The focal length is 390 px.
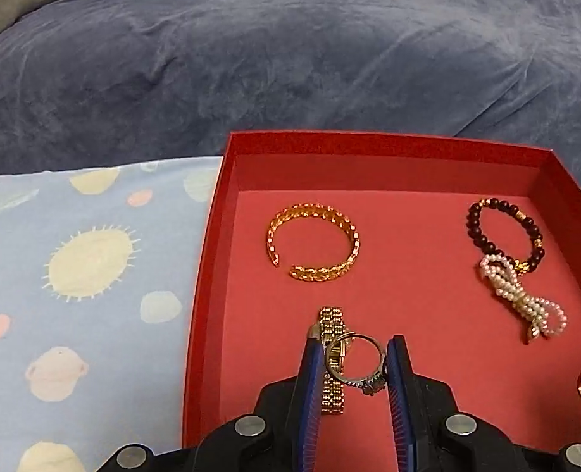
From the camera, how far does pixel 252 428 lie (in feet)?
0.246

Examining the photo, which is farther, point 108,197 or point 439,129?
point 439,129

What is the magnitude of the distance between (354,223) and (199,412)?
0.526ft

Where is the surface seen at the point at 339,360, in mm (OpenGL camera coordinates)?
(23, -61, -186)

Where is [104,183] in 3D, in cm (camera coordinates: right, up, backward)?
(-14.7, 4.2, -28.0)

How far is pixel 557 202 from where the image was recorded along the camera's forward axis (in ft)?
0.788

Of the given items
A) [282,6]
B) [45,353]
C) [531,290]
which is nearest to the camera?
[45,353]

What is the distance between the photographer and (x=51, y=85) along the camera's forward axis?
0.636m

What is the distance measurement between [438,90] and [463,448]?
68.8cm

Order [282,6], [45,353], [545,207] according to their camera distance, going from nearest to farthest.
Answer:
[45,353]
[545,207]
[282,6]

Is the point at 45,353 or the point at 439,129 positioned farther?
the point at 439,129

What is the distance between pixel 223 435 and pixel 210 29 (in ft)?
2.261

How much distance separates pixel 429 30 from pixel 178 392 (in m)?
0.701

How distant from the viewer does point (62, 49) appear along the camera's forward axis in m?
0.613

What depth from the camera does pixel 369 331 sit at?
201 millimetres

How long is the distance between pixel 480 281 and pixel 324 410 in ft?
0.420

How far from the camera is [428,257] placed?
237mm

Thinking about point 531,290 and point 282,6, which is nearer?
point 531,290

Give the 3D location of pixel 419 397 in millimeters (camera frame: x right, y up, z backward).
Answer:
(29, -38, -83)

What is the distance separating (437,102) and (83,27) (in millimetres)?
705

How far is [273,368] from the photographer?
187 mm

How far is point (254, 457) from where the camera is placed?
0.231 ft

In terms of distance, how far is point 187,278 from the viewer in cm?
22.5
